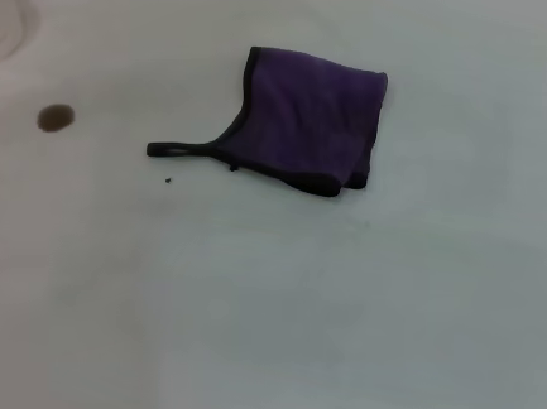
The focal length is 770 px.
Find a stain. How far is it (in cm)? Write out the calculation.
Location: (54, 118)
Edge pixels: (37, 118), (73, 118)
Size in the image = 73 - 37 = 36 px
True size ~ 2.8 cm
Depth = focal length * true size / size in the image = 770 * 2.8 / 36 = 59.9 cm
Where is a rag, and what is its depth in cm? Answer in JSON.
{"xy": [310, 115], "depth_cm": 59.6}
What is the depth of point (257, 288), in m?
0.525
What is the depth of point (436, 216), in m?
0.560
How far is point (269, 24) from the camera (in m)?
0.656
